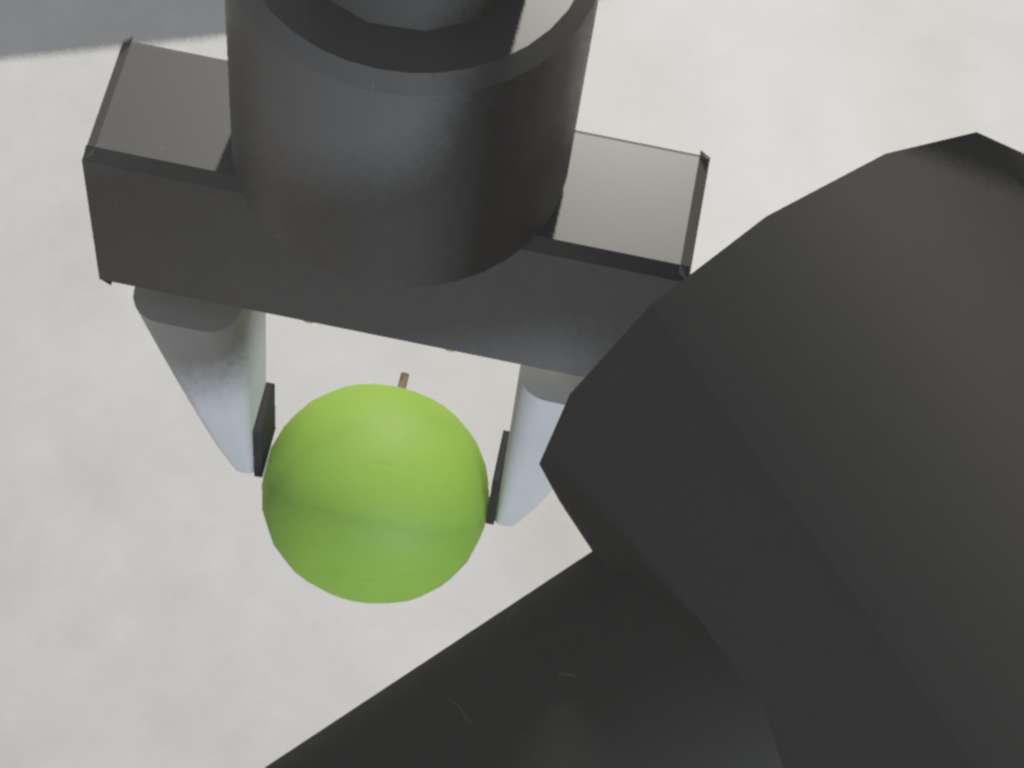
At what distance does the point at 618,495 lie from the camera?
37.5 centimetres

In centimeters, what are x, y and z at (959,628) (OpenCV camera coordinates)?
(6.7, 3.7, 33.6)

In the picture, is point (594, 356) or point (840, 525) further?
point (594, 356)

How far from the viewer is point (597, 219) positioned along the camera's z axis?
1.584 ft

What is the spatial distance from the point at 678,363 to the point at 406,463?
238mm

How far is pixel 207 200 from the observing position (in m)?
0.487

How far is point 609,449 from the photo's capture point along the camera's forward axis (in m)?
0.372

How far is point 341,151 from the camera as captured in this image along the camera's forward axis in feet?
1.405

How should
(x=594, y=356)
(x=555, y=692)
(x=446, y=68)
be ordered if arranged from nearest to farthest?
(x=555, y=692) → (x=446, y=68) → (x=594, y=356)

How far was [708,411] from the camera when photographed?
1.174 ft

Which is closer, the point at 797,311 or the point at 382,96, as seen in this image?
the point at 797,311

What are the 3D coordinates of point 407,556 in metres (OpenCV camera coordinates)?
(-0.028, 0.046, 0.595)

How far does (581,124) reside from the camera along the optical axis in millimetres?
1082

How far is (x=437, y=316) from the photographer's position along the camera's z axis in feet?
1.674

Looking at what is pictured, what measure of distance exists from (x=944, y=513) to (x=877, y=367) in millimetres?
25

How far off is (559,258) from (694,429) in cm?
12.7

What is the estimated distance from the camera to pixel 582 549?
38.85 inches

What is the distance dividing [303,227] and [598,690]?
13.2 cm

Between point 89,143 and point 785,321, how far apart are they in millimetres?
191

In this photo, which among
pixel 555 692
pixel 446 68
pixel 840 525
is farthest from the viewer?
pixel 446 68

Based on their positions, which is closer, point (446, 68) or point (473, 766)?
point (473, 766)

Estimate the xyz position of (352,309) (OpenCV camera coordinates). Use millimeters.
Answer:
(-37, -17, 515)

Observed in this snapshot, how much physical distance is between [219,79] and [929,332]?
0.201 meters
